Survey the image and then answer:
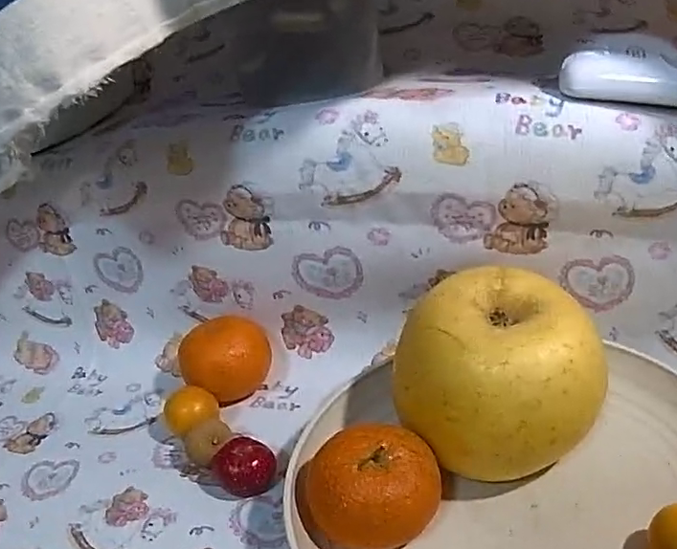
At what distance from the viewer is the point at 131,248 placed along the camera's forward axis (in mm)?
329

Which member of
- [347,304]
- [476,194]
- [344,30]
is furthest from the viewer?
[347,304]

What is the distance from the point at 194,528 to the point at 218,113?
20.9 centimetres

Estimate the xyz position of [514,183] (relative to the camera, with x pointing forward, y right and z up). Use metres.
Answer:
(0.246, 0.076, 0.042)

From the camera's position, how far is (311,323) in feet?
1.059

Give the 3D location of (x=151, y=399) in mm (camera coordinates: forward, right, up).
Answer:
(326, -109, -71)

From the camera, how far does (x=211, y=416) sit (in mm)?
278

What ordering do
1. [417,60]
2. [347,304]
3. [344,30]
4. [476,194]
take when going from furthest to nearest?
[417,60], [347,304], [344,30], [476,194]

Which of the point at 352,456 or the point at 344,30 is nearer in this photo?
the point at 352,456

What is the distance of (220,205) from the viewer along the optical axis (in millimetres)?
294

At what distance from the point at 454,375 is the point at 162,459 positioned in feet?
0.525

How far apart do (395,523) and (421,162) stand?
5.93 inches

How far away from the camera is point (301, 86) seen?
0.286 meters

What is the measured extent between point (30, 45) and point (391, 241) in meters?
0.179

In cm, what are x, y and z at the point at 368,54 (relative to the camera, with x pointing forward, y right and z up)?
(29.1, 1.7, 11.6)

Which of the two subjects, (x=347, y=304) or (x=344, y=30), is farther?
(x=347, y=304)

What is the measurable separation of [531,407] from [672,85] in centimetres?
14.9

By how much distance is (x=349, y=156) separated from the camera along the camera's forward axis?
0.263 metres

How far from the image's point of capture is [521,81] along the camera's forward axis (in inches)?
10.78

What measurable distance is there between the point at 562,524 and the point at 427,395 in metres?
0.076

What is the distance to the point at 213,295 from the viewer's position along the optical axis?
327mm

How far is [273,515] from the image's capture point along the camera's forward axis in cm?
23.5
